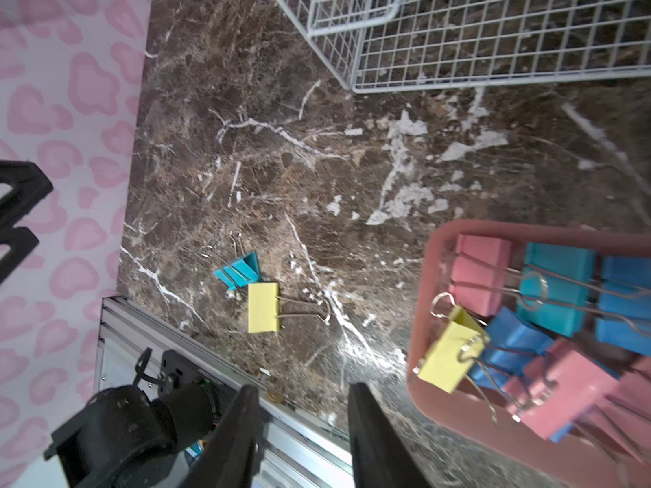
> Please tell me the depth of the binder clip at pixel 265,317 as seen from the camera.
approx. 302 millimeters
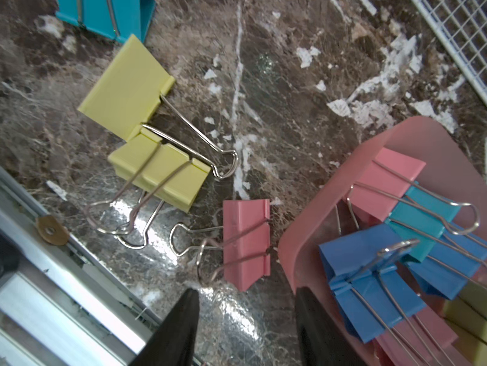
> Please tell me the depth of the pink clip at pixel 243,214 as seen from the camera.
approx. 126 millimeters
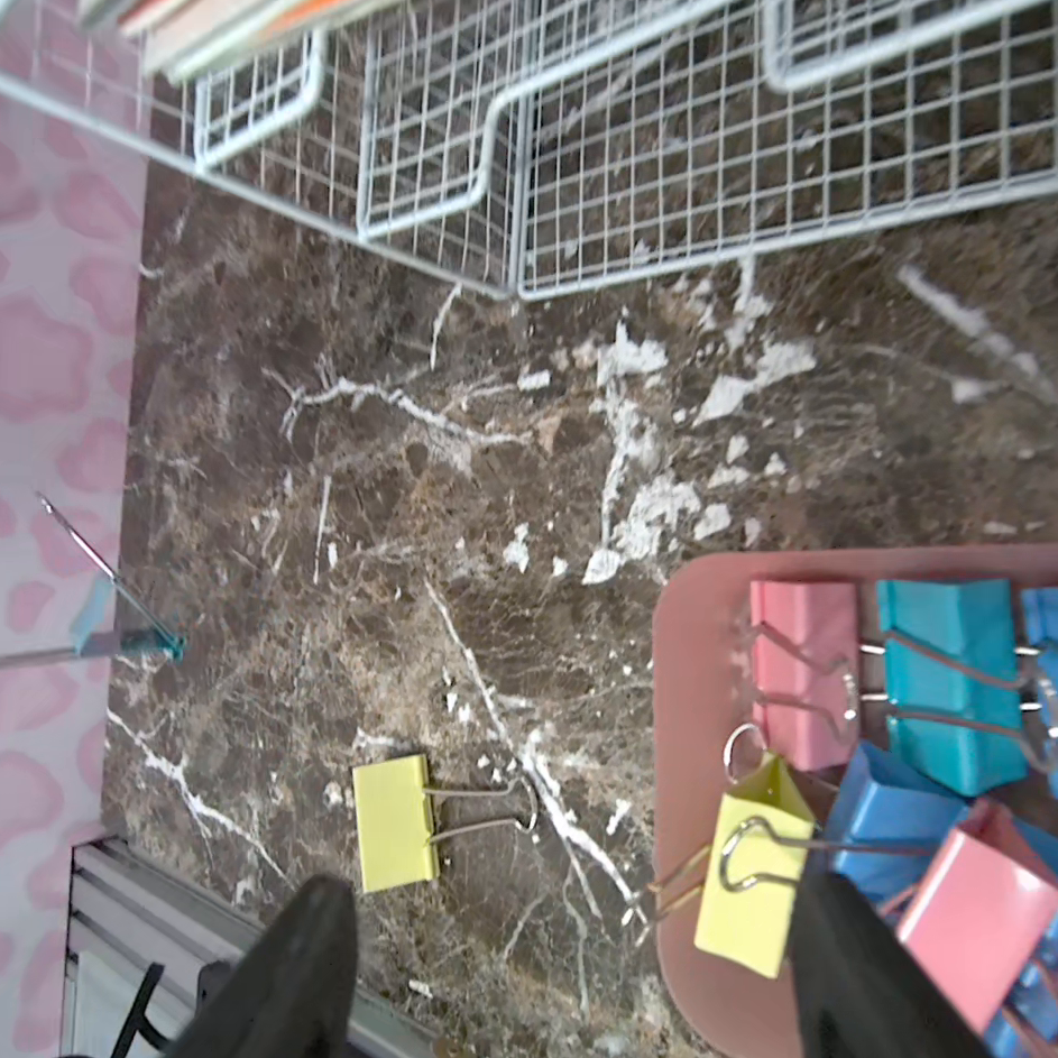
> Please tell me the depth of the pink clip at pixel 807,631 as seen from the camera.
approx. 221 millimeters
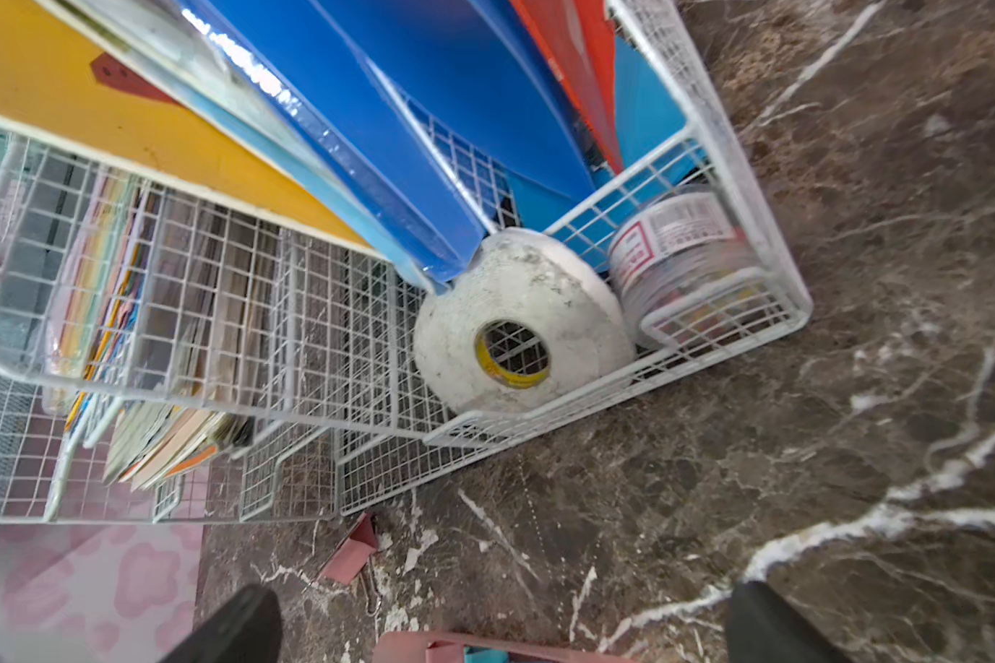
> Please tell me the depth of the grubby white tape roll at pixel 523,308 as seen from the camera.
approx. 232 millimeters
